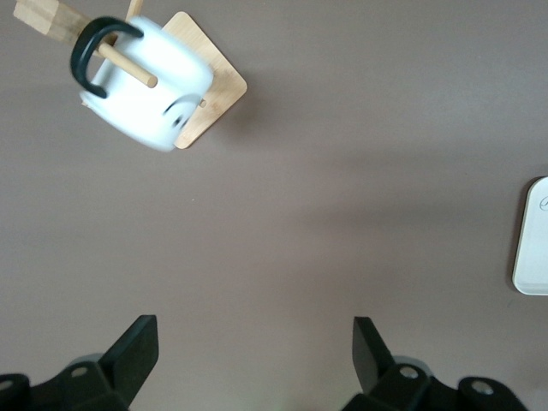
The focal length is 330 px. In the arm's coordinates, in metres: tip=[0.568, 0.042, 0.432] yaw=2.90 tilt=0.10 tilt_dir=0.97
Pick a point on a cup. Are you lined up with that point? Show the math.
Cup: at (152, 116)
Going straight down, the gripper lands at: (279, 198)
Gap right in the image ≈ -0.096 m
Gap up in the image ≈ 0.119 m
Image right, in the arm's axes = (cos(yaw), sin(yaw)) = (cos(2.90), sin(2.90)) = (-0.971, 0.239)
Image up, in the arm's axes = (-sin(yaw), cos(yaw)) = (-0.239, -0.971)
Move = gap right × image right + gap up × image up = -0.096 × (-0.971, 0.239) + 0.119 × (-0.239, -0.971) = (0.065, -0.138) m
New position = tip + move = (0.568, 0.042) + (0.065, -0.138) = (0.633, -0.096) m
Distance to move = √(0.065² + (-0.138)²) = 0.153 m
Lined up (within 0.02 m)? 0.153 ≥ 0.02, so no
